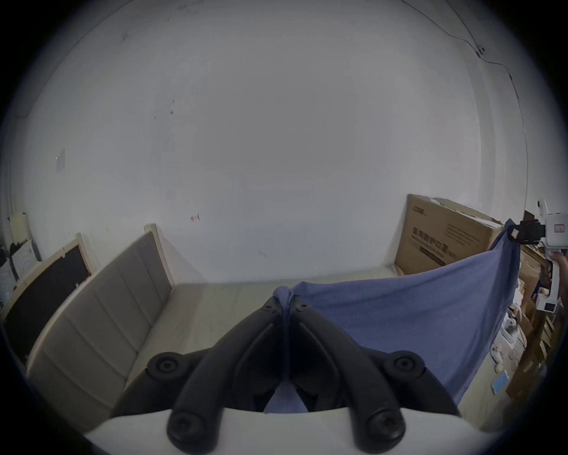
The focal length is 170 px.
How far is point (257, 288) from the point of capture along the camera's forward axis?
0.87 m

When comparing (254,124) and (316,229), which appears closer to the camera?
(254,124)

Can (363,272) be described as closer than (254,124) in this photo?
No

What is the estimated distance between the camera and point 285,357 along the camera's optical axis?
88mm

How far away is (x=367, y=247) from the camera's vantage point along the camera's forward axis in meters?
0.97

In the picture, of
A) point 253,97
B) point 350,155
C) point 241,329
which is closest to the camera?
point 241,329

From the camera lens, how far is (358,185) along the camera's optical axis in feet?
2.71

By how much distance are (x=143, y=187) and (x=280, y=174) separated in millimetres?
745

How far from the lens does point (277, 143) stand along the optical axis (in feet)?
2.33

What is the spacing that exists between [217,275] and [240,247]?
234mm

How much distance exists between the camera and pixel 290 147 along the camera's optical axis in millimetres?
722

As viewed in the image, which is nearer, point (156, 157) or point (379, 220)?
point (156, 157)

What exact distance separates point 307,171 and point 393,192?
56.1 centimetres

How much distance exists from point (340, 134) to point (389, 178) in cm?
39.2

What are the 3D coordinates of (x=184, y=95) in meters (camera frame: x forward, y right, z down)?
(0.551, -0.485, -0.644)

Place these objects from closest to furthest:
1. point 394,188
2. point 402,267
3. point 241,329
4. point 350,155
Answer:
1. point 241,329
2. point 350,155
3. point 394,188
4. point 402,267

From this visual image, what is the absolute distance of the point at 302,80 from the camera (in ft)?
1.98

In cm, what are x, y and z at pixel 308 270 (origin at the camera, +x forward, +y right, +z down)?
(96.1, 14.1, 25.0)

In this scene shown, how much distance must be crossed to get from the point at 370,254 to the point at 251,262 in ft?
2.43

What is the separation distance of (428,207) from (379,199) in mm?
313

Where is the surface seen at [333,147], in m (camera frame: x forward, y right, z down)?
(0.742, 0.240, -0.396)

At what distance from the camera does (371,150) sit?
766mm

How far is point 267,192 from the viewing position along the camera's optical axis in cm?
78.4
